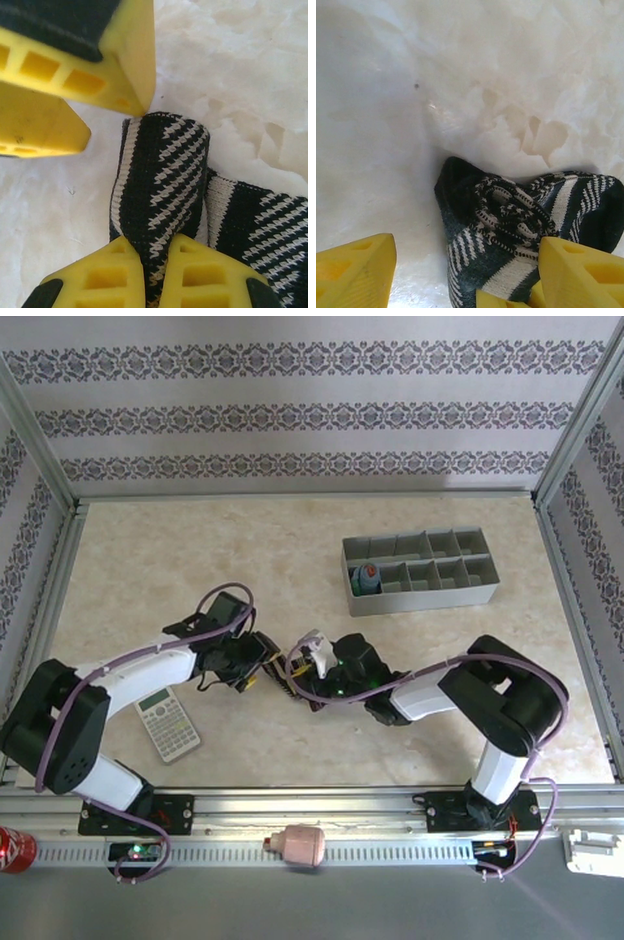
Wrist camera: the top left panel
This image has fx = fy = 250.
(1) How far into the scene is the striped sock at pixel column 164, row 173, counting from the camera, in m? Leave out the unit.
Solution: 0.088
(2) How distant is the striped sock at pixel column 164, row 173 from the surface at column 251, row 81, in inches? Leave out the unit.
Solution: 3.6
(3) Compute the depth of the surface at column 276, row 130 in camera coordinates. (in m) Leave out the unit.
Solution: 0.127
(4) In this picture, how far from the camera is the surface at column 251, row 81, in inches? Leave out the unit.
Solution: 5.8
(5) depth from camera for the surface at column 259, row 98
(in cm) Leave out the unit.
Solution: 13.9
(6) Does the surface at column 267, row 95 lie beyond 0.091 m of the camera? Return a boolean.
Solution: True
